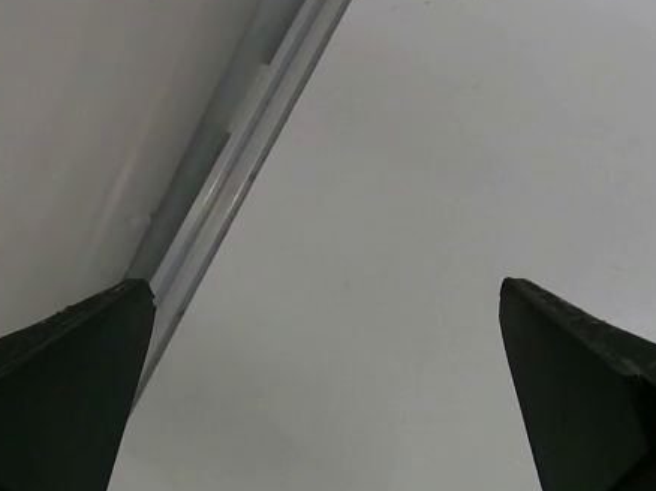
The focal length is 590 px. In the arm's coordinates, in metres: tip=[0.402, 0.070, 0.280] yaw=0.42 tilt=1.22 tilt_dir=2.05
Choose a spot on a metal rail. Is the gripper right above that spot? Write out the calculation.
Metal rail: pixel (265, 114)
Where the gripper would land: (404, 372)
Offset right in the image ≈ -0.103 m
Offset up in the image ≈ 0.204 m
Image right, in the arm's axes = (cos(yaw), sin(yaw)) = (cos(0.42), sin(0.42)) = (0.913, 0.408)
Image up, in the arm's axes = (-sin(yaw), cos(yaw)) = (-0.408, 0.913)
Move = offset right × image right + offset up × image up = -0.103 × (0.913, 0.408) + 0.204 × (-0.408, 0.913) = (-0.177, 0.144) m
New position = tip + move = (0.402, 0.070) + (-0.177, 0.144) = (0.225, 0.214) m
Distance to move = √((-0.177)² + 0.144²) = 0.228 m
Lined up (within 0.02 m)? 0.228 ≥ 0.02, so no
